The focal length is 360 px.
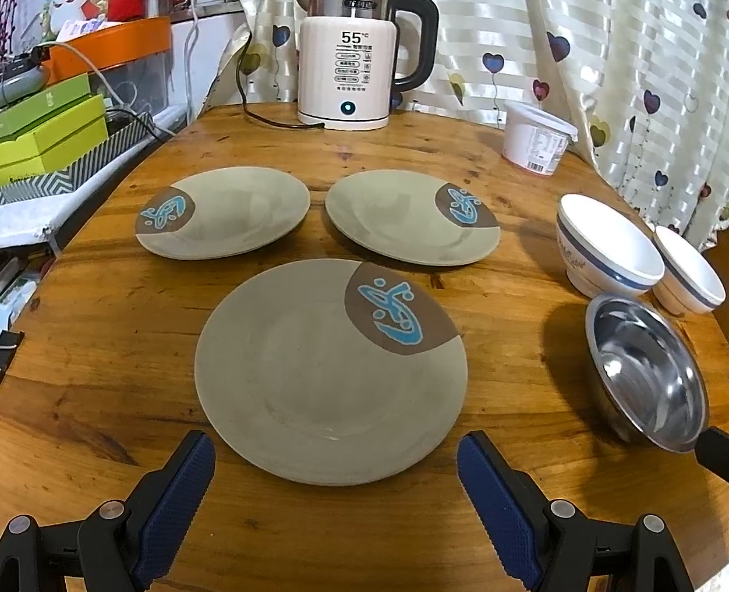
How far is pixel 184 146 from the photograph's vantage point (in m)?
0.43

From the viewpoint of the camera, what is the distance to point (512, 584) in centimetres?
11.9

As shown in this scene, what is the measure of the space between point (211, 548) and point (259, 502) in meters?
0.03

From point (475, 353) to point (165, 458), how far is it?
192 millimetres

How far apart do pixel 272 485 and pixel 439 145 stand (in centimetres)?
49.4

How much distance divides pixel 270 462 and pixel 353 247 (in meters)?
0.18

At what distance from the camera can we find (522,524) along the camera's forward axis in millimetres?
64

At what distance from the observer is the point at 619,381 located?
0.699 feet

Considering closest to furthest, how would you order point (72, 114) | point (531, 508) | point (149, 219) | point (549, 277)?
point (531, 508) → point (149, 219) → point (549, 277) → point (72, 114)

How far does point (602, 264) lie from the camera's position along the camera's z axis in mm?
227

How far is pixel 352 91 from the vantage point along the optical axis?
1.496ft

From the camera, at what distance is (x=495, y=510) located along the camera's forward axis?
78 mm

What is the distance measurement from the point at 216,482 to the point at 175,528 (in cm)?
8.6

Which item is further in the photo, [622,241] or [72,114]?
[72,114]

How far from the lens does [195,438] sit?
0.09 m

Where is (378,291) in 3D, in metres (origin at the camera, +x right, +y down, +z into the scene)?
(0.009, -0.003, 0.233)

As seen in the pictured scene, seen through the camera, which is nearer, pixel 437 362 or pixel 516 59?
pixel 437 362

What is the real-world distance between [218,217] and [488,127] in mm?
586

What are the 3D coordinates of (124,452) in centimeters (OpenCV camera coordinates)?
(-12.6, 8.0, 14.4)

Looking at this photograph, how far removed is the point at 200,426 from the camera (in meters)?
0.16

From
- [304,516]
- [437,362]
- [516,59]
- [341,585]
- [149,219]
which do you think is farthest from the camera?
[516,59]

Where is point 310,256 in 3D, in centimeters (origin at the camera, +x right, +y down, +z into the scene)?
(-4.1, -3.0, 26.8)

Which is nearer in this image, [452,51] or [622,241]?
[622,241]
